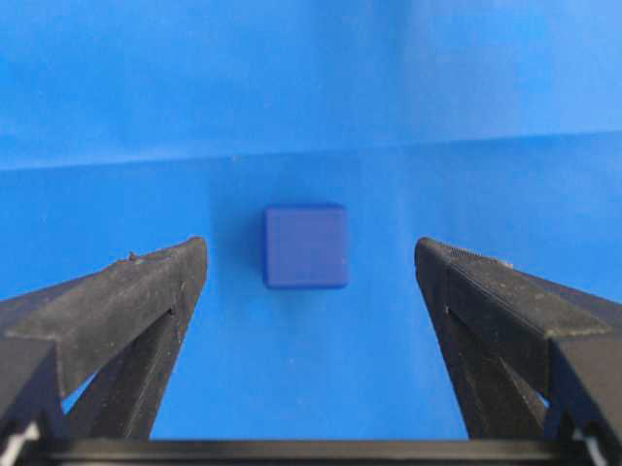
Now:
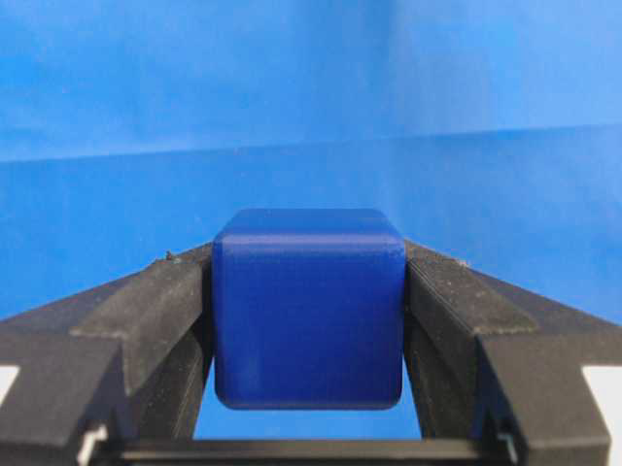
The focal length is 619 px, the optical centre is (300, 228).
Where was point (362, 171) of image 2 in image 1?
[372, 182]
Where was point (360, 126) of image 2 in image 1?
[370, 132]
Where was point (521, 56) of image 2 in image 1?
[553, 53]
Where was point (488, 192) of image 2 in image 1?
[514, 206]
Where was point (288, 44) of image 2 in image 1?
[290, 39]
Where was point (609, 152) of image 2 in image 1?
out of view
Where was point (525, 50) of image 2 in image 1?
[558, 46]
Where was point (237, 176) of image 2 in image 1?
[233, 188]
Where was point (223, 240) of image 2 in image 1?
moved
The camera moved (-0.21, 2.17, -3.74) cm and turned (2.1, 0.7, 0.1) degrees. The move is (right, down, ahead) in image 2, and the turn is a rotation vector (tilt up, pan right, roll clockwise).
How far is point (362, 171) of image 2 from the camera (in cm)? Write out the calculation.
In image 1: (372, 182)
Lens distortion: small
With the camera's turn undone = (372, 182) rotated by (-2.1, -0.7, -0.1) degrees = (364, 205)
Disparity in y = 205 - 171 = 34 px
Pixels from centre = 205 - 228 = -23 px
Depth = (focal length * move down - pixels from centre * move ahead) / disparity = (619 * 2.17 - (-23) * (-3.74)) / 34 = (1343.23 - 86.02) / 34 = 1257.21 / 34 = 37.0 cm
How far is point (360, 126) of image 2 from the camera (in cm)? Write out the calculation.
In image 1: (370, 132)
Lens distortion: small
With the camera's turn undone = (370, 132) rotated by (-2.1, -0.7, -0.1) degrees = (362, 155)
Disparity in y = 155 - 126 = 29 px
Pixels from centre = 155 - 228 = -73 px
Depth = (focal length * move down - pixels from centre * move ahead) / disparity = (619 * 2.17 - (-73) * (-3.74)) / 29 = (1343.23 - 273.02) / 29 = 1070.21 / 29 = 36.9 cm
